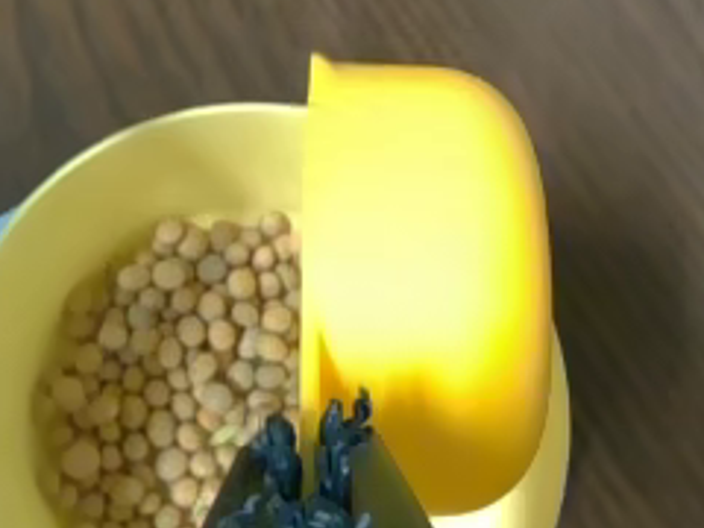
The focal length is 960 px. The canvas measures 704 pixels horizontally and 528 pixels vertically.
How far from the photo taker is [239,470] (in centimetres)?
8.5

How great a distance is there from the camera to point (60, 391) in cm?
20.9

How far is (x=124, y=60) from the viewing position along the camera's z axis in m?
0.280

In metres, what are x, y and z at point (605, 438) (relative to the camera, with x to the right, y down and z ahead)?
(0.071, 0.048, 0.280)

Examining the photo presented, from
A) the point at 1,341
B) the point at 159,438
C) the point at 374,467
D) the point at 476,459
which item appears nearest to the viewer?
the point at 374,467

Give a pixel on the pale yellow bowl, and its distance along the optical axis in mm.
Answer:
(13, 526), 188 mm

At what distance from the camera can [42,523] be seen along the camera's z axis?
200mm

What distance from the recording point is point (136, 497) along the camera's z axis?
0.210 metres

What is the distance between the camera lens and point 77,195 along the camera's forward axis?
0.194 m

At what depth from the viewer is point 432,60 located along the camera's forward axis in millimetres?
297

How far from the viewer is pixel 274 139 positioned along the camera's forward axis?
0.202m

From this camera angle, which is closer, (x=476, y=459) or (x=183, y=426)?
(x=476, y=459)

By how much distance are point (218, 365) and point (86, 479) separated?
1.49 inches

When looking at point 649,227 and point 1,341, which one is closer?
point 1,341

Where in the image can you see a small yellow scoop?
(435,283)

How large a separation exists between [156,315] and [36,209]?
0.043m

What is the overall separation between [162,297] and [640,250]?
0.496 ft

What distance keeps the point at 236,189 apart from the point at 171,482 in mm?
67

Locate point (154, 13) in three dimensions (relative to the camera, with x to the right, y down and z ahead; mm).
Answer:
(-61, -77, 285)
